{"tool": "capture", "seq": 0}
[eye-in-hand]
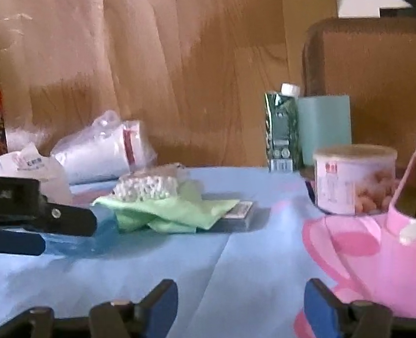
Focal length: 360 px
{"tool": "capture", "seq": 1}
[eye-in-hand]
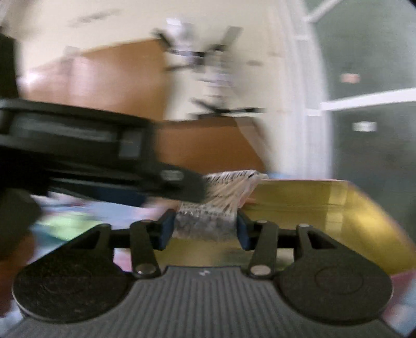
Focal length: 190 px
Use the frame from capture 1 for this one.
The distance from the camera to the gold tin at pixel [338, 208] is 32.8 centimeters.
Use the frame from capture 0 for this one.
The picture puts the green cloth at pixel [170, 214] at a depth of 33.9 centimeters.
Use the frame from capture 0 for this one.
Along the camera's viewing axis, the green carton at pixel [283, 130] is 54.6 centimeters out.
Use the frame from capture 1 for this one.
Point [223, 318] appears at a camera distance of 3.9 centimeters.
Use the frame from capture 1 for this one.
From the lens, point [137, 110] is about 60.4 centimeters away.
